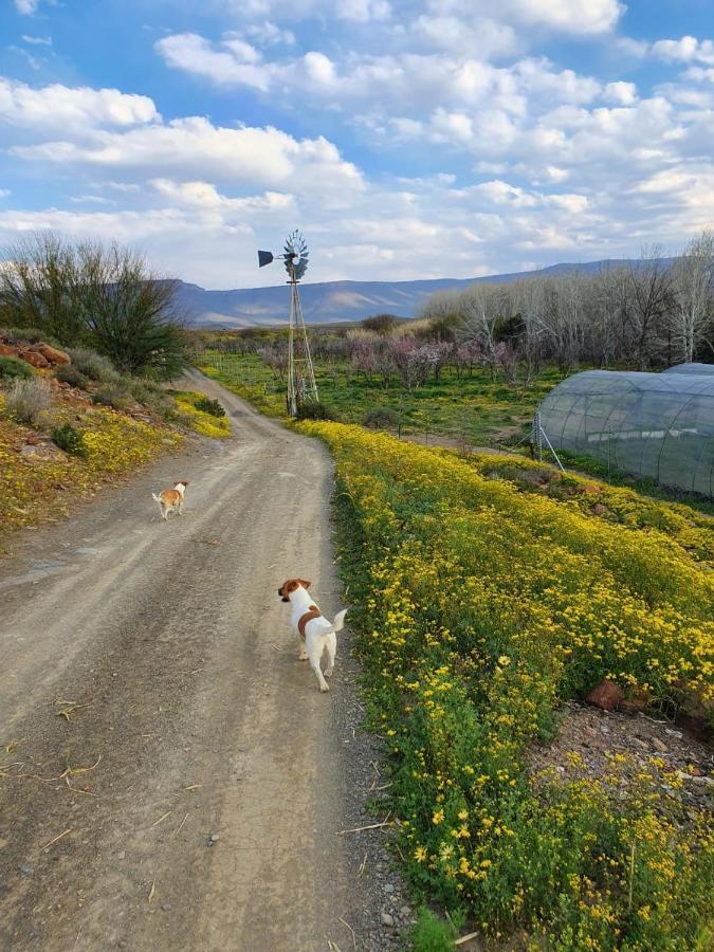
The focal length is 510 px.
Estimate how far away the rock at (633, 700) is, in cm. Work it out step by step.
Endpoints: (620, 704), (649, 704)
True span ≈ 28.9 cm
Apparent span = 649 - 620 = 29 px
Depth = focal length * true span / apparent span = 510 * 28.9 / 29 = 508.2 cm
